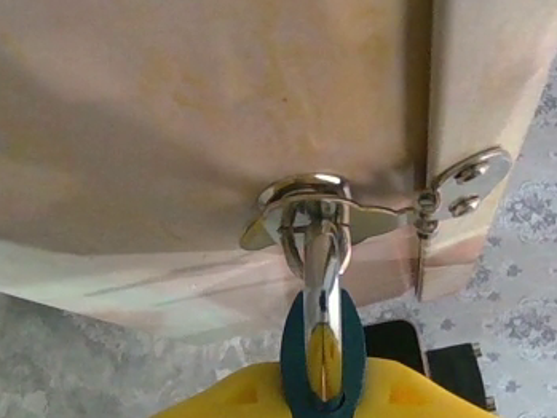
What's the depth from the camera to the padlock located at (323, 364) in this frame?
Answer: Approximately 7.8 centimetres.
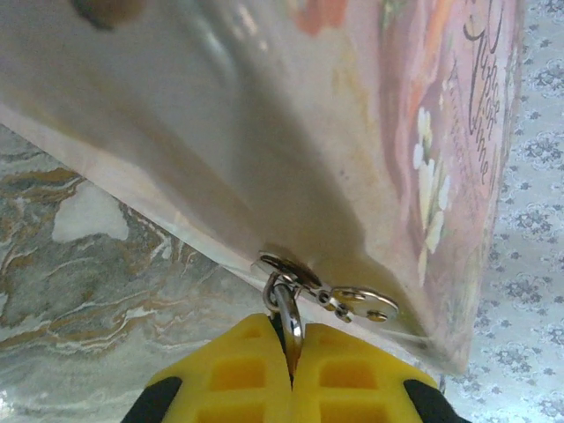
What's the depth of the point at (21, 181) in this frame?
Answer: Approximately 8.6 centimetres.
